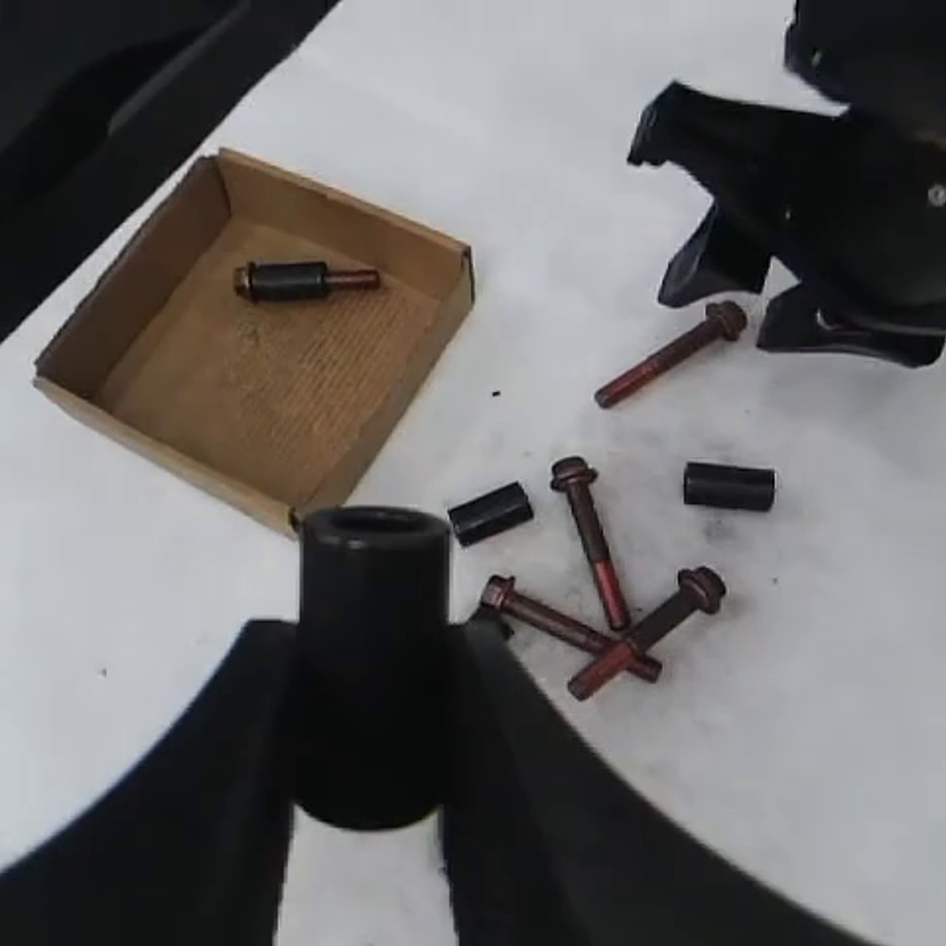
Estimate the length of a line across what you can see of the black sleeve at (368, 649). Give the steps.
Physical span ~ 3.6 cm
Endpoints: (362, 830), (373, 507)
Span in the image = sqrt((373 - 362)**2 + (830 - 507)**2) = 323 px
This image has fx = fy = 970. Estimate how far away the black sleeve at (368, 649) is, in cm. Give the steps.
Depth = focal length * physical span / span in the image = 970 * 3.6 / 323 = 10.8 cm
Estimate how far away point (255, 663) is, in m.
0.101
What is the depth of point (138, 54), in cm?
103.5
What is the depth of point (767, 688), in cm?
36.9
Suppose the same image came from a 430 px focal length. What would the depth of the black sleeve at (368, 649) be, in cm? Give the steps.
Depth = focal length * physical span / span in the image = 430 * 3.6 / 323 = 4.8 cm
